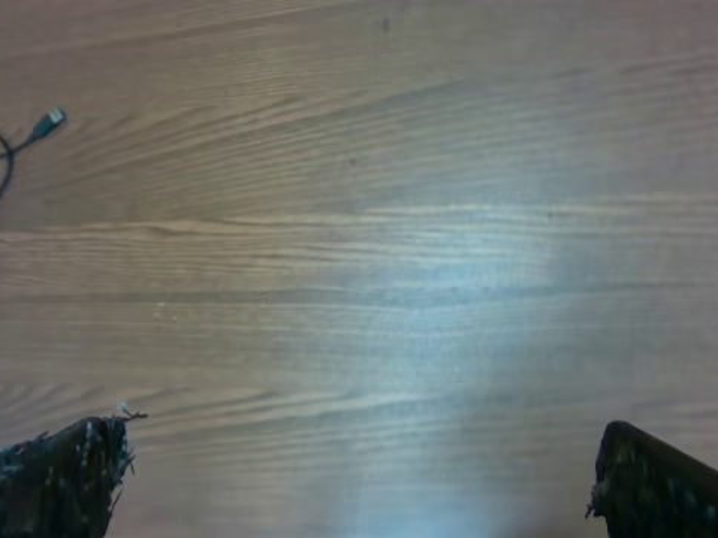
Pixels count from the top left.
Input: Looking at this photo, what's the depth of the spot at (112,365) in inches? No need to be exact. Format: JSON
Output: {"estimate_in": 19}
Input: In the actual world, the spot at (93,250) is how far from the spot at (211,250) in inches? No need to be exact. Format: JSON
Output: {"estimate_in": 5}
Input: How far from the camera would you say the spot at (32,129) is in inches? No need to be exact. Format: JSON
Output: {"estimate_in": 21}
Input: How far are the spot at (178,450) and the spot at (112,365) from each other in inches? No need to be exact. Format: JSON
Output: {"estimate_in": 4}
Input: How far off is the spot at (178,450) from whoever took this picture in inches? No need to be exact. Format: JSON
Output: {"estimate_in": 18}
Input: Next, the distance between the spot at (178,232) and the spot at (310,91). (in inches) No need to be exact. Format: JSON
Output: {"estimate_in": 7}
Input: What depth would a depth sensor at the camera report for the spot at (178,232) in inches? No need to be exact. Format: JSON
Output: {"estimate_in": 19}
